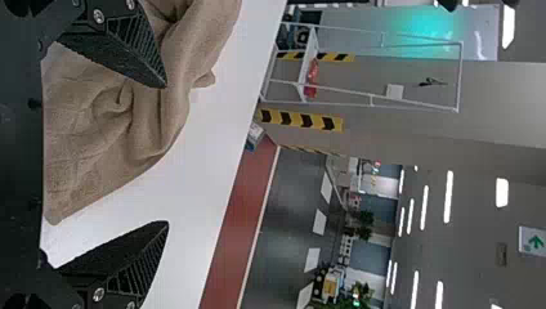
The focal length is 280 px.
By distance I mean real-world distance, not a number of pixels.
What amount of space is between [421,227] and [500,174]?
6170mm

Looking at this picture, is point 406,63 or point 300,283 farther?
point 300,283

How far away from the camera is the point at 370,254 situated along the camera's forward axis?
12876 millimetres

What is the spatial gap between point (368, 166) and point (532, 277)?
8669 millimetres

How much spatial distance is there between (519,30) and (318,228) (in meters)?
5.508

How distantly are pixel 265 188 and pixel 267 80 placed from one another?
4.078 ft

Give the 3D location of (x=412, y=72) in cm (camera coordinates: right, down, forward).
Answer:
(110.0, -65.5, 225.8)

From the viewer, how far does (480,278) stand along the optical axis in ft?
12.181

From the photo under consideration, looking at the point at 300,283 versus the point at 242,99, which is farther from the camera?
the point at 300,283

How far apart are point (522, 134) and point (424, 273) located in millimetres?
5910

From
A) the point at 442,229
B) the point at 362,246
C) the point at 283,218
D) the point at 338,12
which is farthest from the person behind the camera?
the point at 362,246

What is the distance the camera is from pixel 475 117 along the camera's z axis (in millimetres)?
2017

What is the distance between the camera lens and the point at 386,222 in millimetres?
13103

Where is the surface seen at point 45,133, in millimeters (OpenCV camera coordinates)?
(-208, -18, 249)

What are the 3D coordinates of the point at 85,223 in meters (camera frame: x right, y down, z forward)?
(-0.216, 0.079, 0.313)

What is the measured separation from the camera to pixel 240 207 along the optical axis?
258.5cm

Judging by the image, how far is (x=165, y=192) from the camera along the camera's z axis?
1.410 ft

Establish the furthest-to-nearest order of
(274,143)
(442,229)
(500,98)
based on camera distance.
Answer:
(442,229), (274,143), (500,98)

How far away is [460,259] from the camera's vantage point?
4572 mm

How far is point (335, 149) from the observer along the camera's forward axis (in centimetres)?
284.0

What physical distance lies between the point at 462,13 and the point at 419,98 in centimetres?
93.1

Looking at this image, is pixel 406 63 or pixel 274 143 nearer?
pixel 406 63

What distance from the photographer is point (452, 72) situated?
85.34 inches
